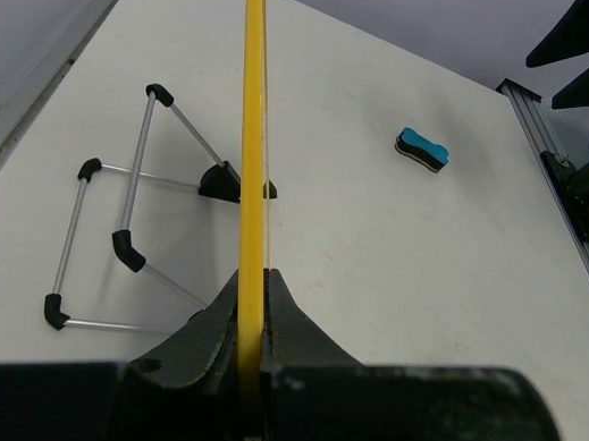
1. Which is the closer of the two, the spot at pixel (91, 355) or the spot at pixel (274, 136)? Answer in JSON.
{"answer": "spot at pixel (91, 355)"}
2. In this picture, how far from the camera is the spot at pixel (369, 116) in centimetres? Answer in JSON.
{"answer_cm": 63.8}
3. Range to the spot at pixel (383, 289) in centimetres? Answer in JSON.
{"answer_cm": 44.6}
